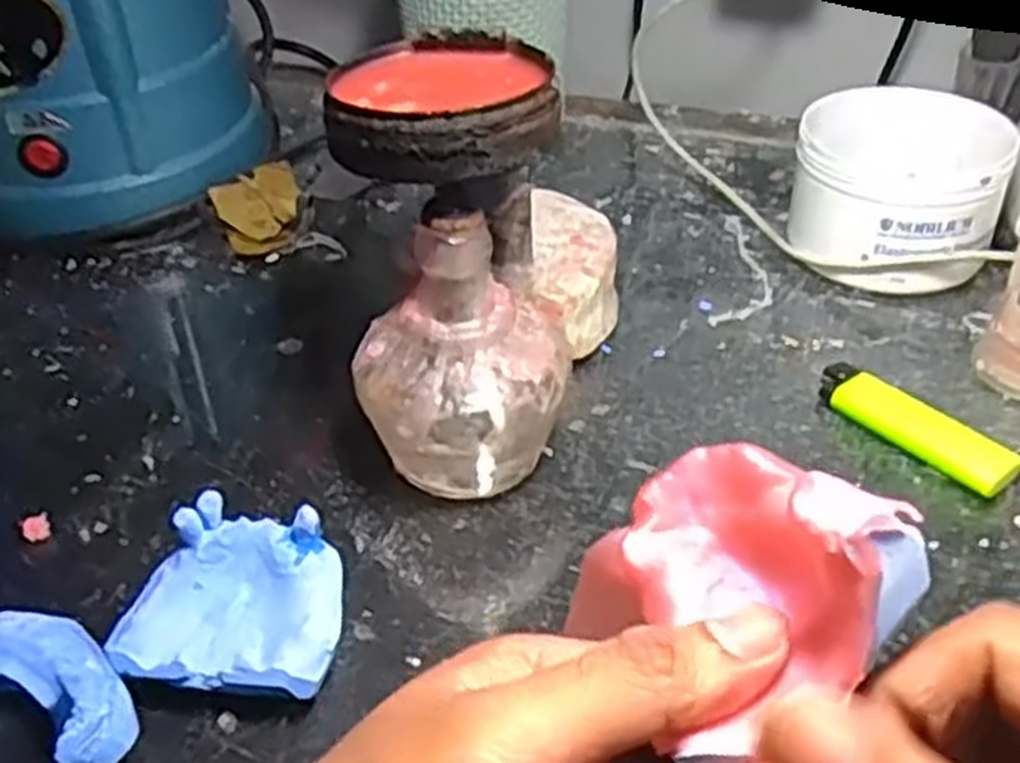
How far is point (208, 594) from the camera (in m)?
0.304
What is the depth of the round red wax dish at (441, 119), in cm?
33.1
